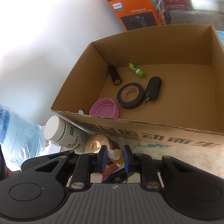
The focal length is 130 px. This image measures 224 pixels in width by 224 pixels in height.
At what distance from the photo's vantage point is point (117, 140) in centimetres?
27.3

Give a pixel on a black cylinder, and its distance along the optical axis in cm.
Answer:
(115, 74), 35.1 cm

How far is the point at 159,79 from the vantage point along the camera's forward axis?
0.907ft

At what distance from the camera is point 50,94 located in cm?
82.2

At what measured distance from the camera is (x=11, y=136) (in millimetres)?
425

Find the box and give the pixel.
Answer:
(151,133)

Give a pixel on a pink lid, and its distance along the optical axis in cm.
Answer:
(104, 109), 32.0 cm

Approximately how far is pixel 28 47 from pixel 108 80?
65.2 cm

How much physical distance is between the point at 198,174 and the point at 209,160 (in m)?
0.164

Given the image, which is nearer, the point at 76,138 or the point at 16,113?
the point at 76,138

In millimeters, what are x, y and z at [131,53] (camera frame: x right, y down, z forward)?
(52, -156, 318)

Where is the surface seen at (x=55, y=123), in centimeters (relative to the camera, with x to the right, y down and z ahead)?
(-10.9, 2.2, 23.0)

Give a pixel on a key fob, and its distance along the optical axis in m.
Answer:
(153, 88), 0.272 m

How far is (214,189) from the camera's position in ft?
0.137

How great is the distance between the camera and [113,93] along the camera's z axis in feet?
1.126

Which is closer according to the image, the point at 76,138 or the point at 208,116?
the point at 208,116

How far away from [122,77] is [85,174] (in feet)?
1.061

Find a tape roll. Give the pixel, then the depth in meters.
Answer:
[131,95], 0.305 meters

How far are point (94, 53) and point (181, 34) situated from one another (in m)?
0.235

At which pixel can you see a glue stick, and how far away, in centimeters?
(136,70), 32.1 centimeters

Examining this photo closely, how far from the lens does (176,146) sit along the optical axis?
0.204m

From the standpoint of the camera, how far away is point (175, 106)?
242 mm

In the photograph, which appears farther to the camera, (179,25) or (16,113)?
(16,113)
